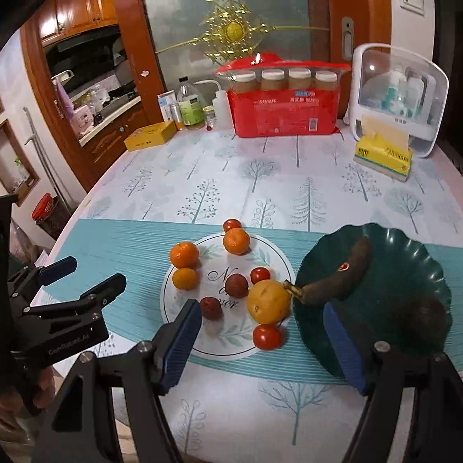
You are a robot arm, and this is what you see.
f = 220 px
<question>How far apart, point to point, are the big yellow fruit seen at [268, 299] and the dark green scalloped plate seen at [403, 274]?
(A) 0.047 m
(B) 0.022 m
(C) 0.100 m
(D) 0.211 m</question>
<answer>(D) 0.211 m</answer>
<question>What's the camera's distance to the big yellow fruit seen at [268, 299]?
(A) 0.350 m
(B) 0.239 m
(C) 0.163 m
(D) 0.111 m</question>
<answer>(B) 0.239 m</answer>
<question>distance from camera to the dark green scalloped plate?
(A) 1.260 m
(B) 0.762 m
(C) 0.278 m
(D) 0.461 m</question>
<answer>(C) 0.278 m</answer>
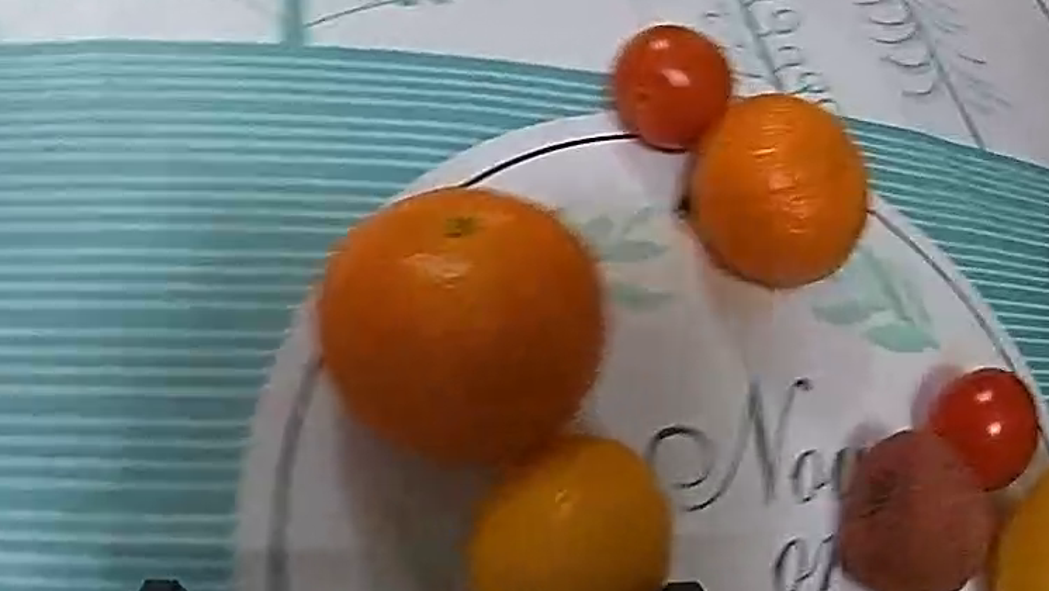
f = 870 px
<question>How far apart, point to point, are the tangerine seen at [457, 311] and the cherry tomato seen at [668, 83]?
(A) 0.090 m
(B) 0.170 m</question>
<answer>(A) 0.090 m</answer>
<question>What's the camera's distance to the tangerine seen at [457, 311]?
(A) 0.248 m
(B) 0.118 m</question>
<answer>(B) 0.118 m</answer>
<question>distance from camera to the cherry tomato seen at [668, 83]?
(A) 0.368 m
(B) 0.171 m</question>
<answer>(B) 0.171 m</answer>
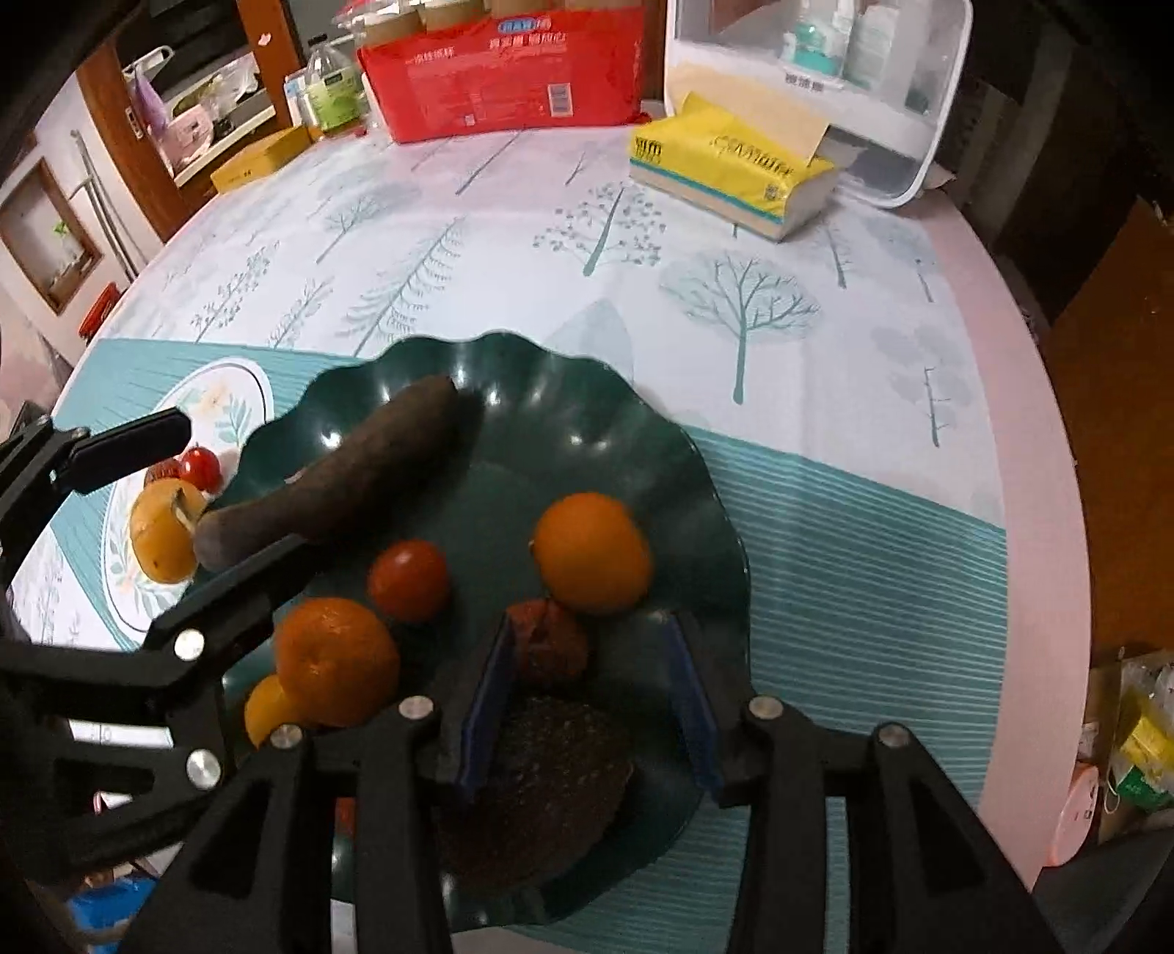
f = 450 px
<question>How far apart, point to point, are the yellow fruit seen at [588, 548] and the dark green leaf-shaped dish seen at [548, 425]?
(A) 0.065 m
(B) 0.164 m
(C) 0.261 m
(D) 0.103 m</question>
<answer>(A) 0.065 m</answer>
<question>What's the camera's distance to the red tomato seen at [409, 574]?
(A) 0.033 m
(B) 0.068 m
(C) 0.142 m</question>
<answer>(C) 0.142 m</answer>
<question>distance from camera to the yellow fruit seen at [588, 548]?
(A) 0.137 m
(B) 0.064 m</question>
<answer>(A) 0.137 m</answer>
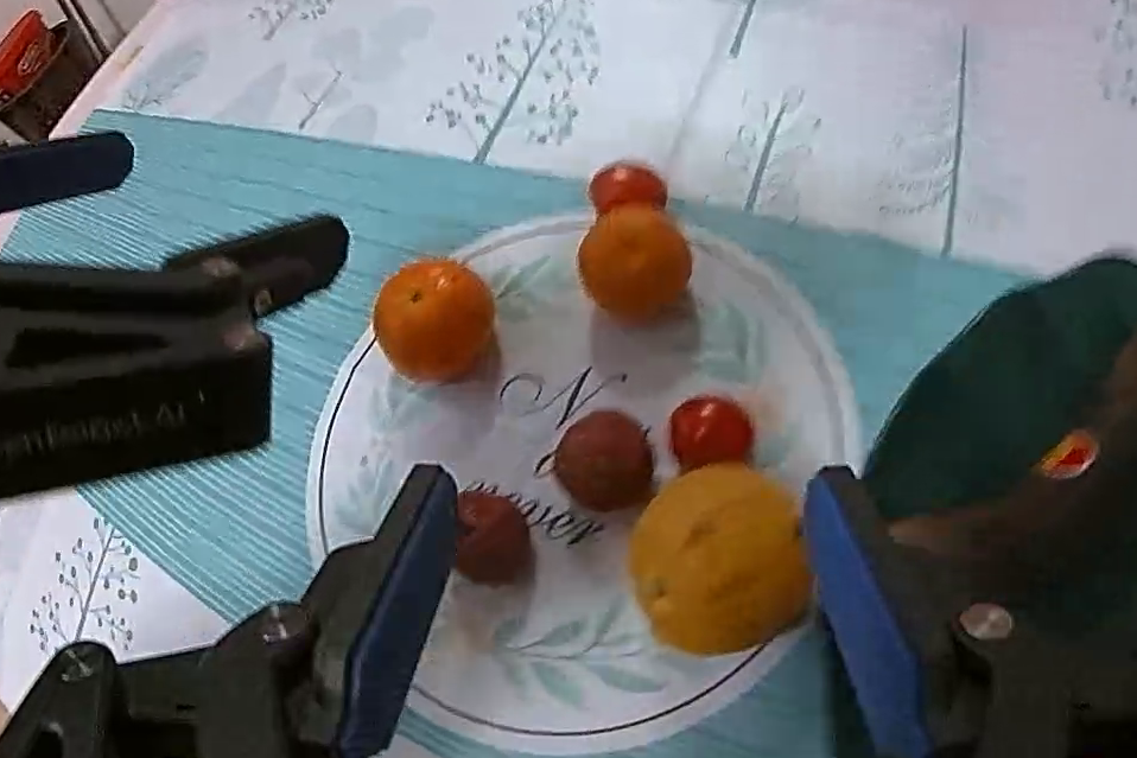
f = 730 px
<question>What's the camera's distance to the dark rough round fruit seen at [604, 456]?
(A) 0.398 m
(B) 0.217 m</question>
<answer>(B) 0.217 m</answer>
